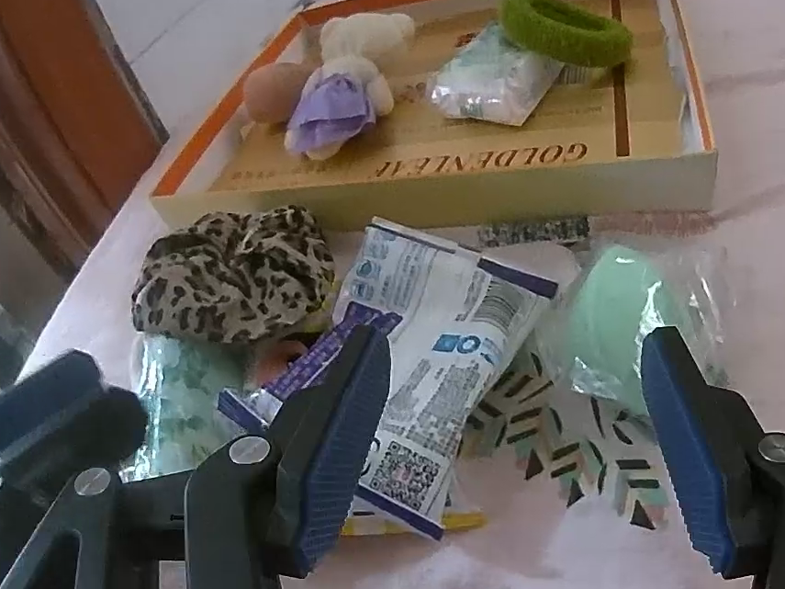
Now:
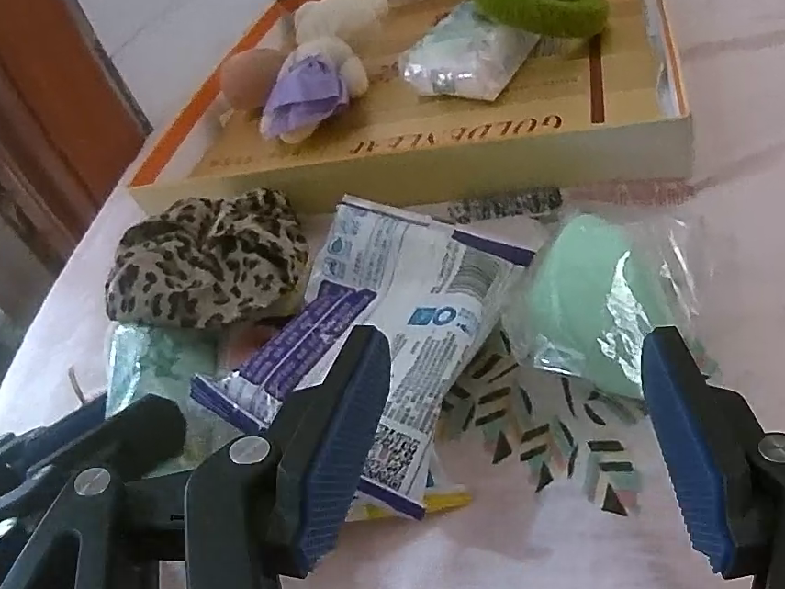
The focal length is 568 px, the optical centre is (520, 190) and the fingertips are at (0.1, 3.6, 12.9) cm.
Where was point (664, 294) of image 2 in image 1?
[691, 322]
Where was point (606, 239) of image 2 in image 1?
[637, 269]
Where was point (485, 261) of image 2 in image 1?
[509, 291]
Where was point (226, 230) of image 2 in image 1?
[254, 247]
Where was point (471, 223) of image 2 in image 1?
[500, 248]
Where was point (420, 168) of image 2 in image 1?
[447, 192]
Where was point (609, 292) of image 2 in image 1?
[641, 319]
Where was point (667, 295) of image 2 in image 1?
[694, 323]
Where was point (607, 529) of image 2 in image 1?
[634, 542]
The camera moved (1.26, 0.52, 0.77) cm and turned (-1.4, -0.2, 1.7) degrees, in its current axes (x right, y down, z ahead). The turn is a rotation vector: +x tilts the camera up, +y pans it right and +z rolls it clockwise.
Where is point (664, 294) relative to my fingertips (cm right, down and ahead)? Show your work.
Same point in image 1: (691, 322)
Lens distortion: too large to triangulate
Estimated depth: about 16.1 cm
Right of the camera = (x - centre x) * depth / focal length = (664 - 520) * 16.1 / 568 = 4.1 cm
Down from the camera = (y - centre y) * depth / focal length = (294 - 190) * 16.1 / 568 = 2.9 cm
Offset = (right, down, depth) - fingertips = (4.1, 2.9, 16.1) - (0.1, 3.6, 12.9) = (4.0, -0.7, 3.2) cm
If I closed now, would that point be between the fingertips? no
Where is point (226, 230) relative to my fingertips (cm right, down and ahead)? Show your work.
Same point in image 1: (254, 247)
Lens distortion: too large to triangulate
Estimated depth: about 18.0 cm
Right of the camera: about -10.3 cm
Down from the camera: about 1.4 cm
Offset = (right, down, depth) - fingertips = (-10.3, 1.4, 18.0) - (0.1, 3.6, 12.9) = (-10.4, -2.2, 5.1) cm
If I closed now, would that point be between the fingertips? no
